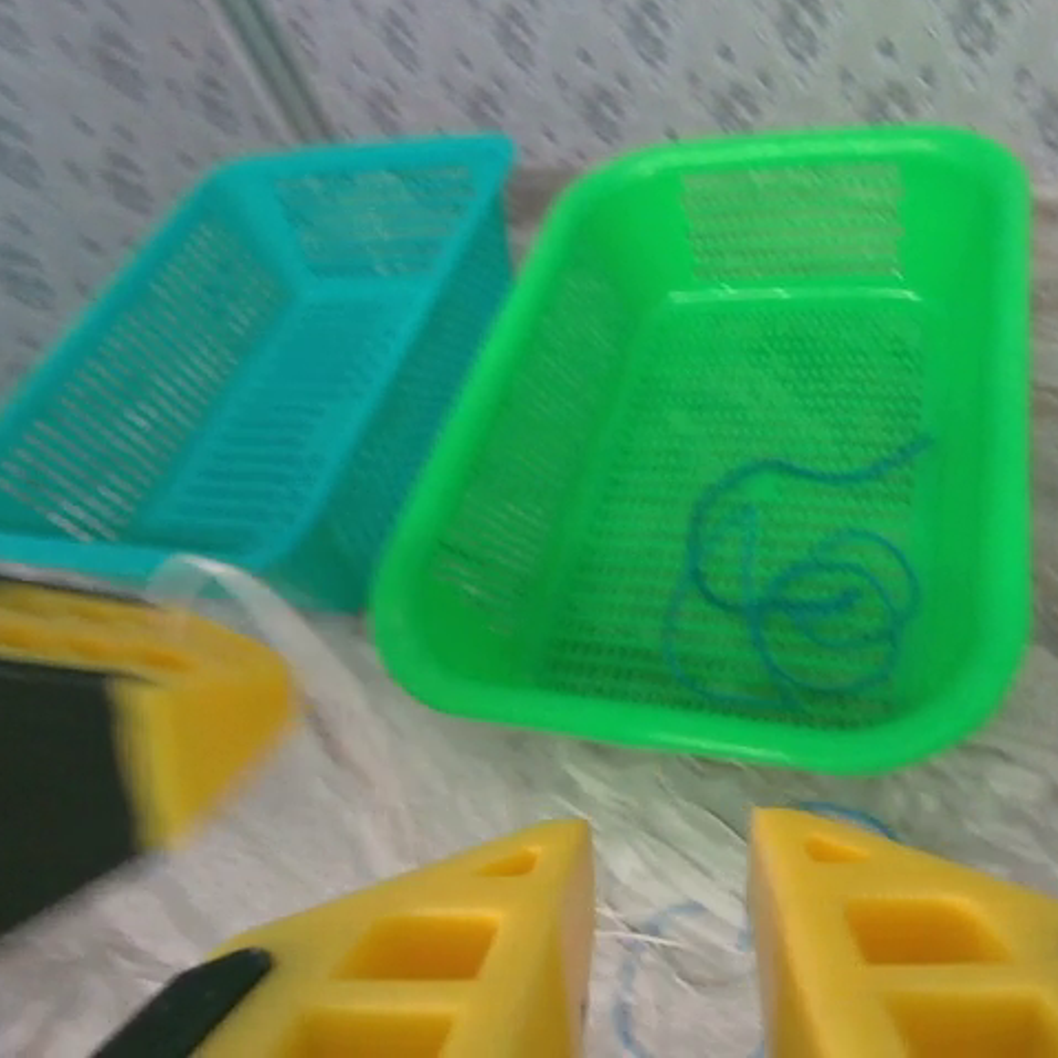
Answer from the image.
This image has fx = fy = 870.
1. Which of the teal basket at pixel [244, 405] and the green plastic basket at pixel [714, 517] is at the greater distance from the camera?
the teal basket
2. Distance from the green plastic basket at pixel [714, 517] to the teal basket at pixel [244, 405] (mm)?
approx. 376mm
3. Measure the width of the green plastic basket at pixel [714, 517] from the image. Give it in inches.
approx. 10.2in
